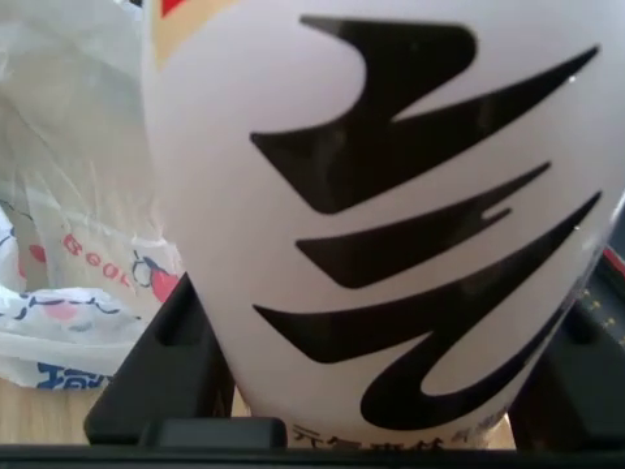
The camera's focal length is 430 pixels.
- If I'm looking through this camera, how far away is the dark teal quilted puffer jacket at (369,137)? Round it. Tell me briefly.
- I can't tell, because I don't see any dark teal quilted puffer jacket.
